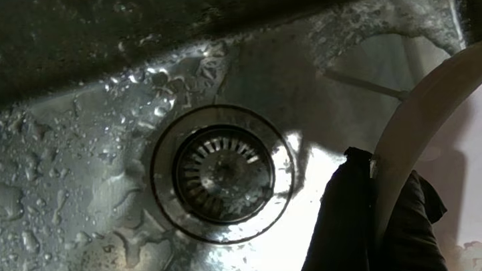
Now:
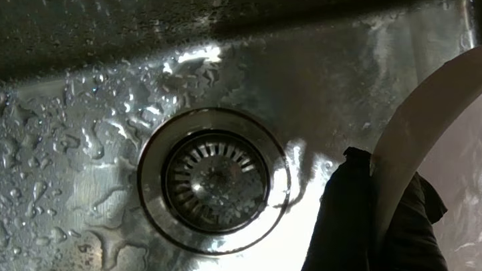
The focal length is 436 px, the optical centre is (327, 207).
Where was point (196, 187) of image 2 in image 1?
[206, 181]
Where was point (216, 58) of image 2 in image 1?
[211, 57]
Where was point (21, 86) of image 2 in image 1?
[35, 103]
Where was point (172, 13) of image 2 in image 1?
[166, 18]
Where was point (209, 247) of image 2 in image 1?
[223, 237]
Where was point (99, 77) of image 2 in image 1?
[105, 86]
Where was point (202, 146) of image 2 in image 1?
[208, 142]
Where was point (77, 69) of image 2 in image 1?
[83, 82]
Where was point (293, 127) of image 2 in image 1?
[292, 117]
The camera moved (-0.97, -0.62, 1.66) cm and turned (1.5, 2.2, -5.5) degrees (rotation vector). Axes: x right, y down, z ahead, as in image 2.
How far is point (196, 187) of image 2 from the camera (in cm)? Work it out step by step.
In image 1: (206, 181)
Lens distortion: small
With the camera's turn undone = (206, 181) rotated by (-1.5, -2.2, 5.5) degrees = (191, 180)
Parallax in y = 180 - 187 = -7 px, too small to triangulate
Depth ≈ 34.9 cm
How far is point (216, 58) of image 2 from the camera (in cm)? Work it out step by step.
In image 1: (211, 57)
Lens distortion: small
With the camera's turn undone = (211, 57) rotated by (-1.5, -2.2, 5.5) degrees = (209, 57)
Parallax in x = 209 - 216 = -7 px, too small to triangulate
Depth ≈ 33.1 cm
